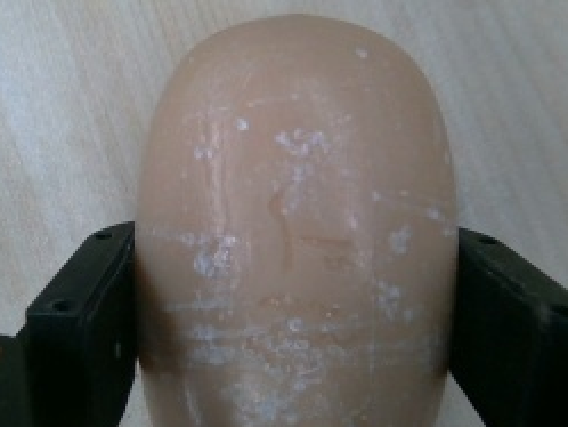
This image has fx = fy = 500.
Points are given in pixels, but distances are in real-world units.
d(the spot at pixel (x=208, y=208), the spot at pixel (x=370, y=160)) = 1.0 inches
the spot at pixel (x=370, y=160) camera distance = 2.9 inches
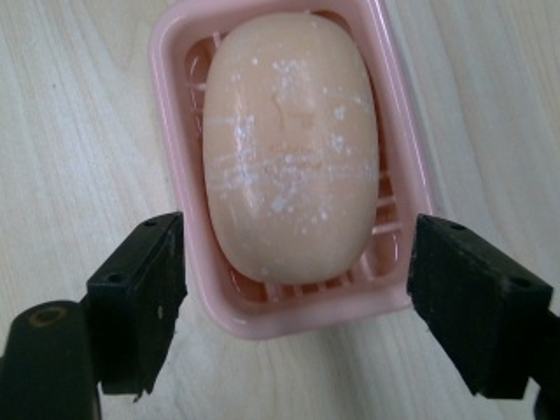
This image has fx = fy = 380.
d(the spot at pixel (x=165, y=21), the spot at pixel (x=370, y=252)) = 4.4 inches
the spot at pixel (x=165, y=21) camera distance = 5.2 inches
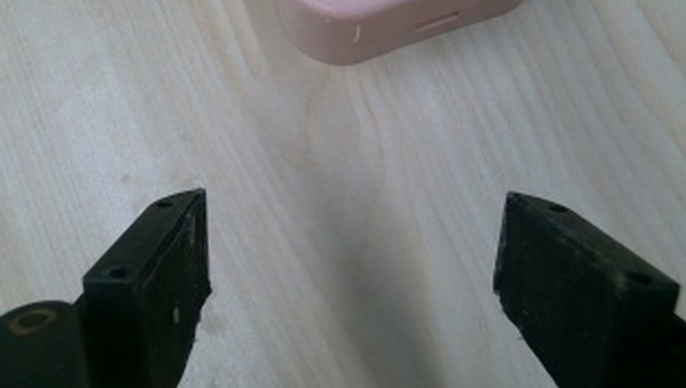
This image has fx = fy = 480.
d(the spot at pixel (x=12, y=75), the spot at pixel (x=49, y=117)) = 0.8 inches
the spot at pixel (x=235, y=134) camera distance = 6.0 inches
